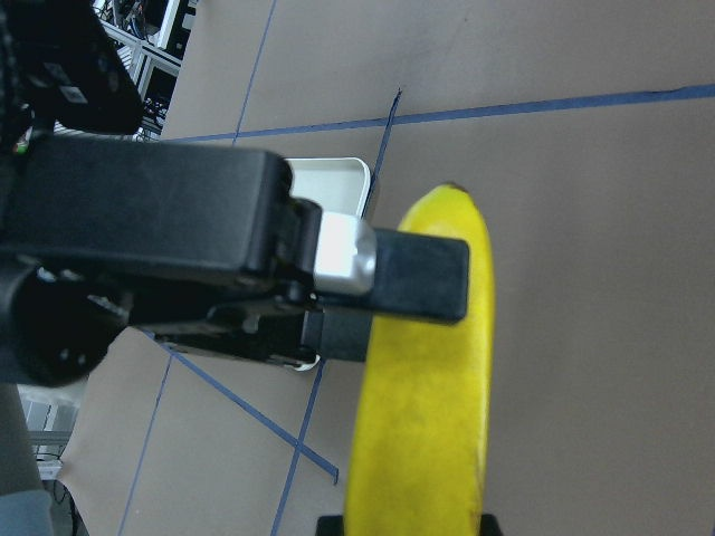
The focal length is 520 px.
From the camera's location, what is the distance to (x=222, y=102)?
3.248 feet

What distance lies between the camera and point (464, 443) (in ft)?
0.433

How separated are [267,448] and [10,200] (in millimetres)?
576

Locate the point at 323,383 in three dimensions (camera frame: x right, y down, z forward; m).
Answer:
(-0.041, 0.135, 0.594)

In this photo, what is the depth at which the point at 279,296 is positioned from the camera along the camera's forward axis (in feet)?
0.421

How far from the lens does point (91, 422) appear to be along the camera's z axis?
1114 mm

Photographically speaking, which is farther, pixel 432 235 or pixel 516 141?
pixel 516 141

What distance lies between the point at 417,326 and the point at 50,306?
3.79 inches

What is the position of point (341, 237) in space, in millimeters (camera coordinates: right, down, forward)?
(-4, -7, 127)

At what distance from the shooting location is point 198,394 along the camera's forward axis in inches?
31.44

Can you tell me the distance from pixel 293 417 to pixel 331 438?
7.5 cm

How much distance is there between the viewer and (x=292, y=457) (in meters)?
0.604

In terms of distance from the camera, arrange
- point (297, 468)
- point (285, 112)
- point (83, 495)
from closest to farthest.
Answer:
point (297, 468), point (285, 112), point (83, 495)

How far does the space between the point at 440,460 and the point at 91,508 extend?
112.1 cm

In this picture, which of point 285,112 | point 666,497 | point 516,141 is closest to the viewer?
point 666,497

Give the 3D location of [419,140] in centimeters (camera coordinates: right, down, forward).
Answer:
(6.7, -13.9, 57.0)

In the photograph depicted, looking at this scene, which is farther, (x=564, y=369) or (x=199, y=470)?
(x=199, y=470)

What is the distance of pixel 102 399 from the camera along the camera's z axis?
1.097 m

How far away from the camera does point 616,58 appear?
0.422 m

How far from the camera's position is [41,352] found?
133 millimetres

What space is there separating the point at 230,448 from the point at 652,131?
0.614 metres

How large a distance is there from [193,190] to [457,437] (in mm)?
89

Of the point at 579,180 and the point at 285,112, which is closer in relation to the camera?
the point at 579,180
